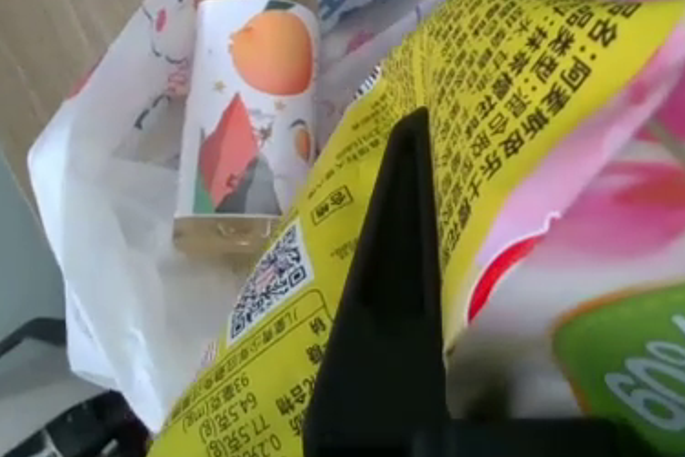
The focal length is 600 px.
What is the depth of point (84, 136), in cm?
24.5
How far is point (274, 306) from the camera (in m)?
0.12
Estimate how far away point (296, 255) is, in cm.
12.1
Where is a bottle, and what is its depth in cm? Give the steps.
Location: (249, 148)
Endpoints: (190, 83), (310, 93)
Size in the image = sqrt((310 - 190)^2 + (93 - 83)^2) = 120 px
Physical size: about 5.6 cm
Distance = focal length * physical size / size in the image = 600 * 5.6 / 120 = 28.0 cm
